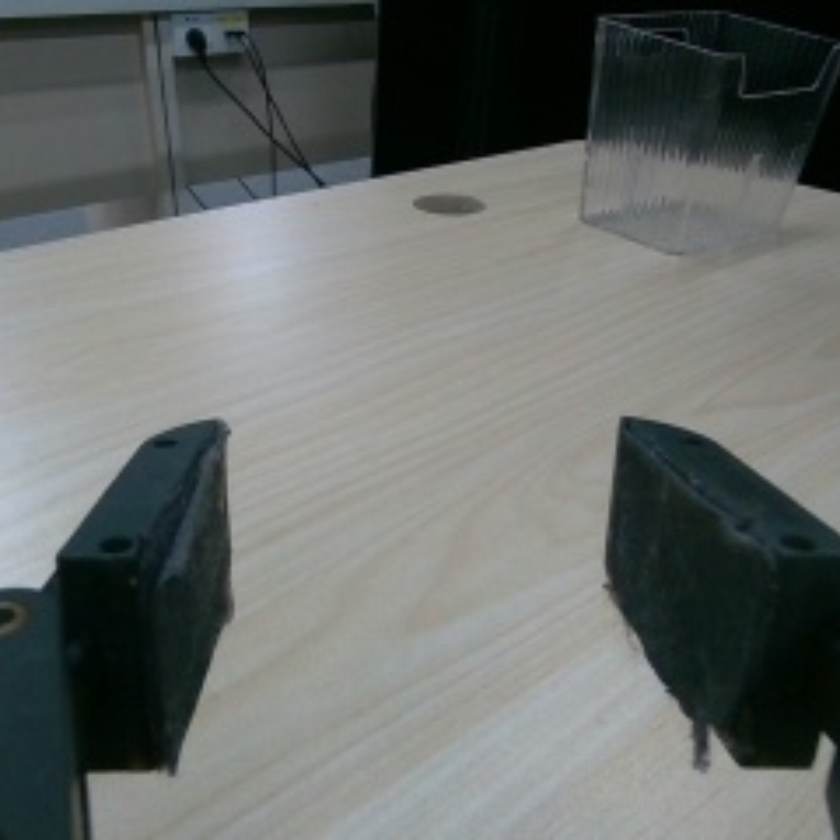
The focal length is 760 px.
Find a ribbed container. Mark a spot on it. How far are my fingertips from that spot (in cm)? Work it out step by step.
Where the fingertips would meet: pixel (425, 471), depth ≈ 11.4 cm
Ribbed container: pixel (712, 78), depth ≈ 37.5 cm
Ahead = object depth − fingertip depth = 37.5 − 11.4 = 26.1 cm
Right of the fingertips ≈ 16.5 cm
Down from the fingertips ≈ -17.8 cm
Straight-line distance = √(ahead² + right² + down²) = √(26.1² + 16.5² + (-17.8)²) = 35.6 cm
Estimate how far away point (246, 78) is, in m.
1.527
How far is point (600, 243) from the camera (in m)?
0.446
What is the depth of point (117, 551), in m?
0.071
